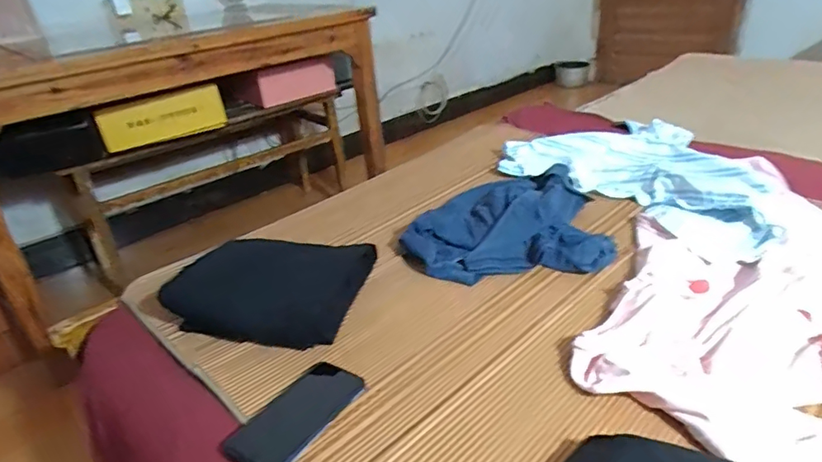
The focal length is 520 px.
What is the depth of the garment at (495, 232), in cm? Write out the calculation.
Opposite edges: (400, 246), (589, 197)
True size ≈ 35.1 cm
Apparent size = √((589 − 400)² + (246 − 197)²) = 195 px
Depth = focal length × true size ÷ apparent size = 520 × 35.1 ÷ 195 = 93.6 cm
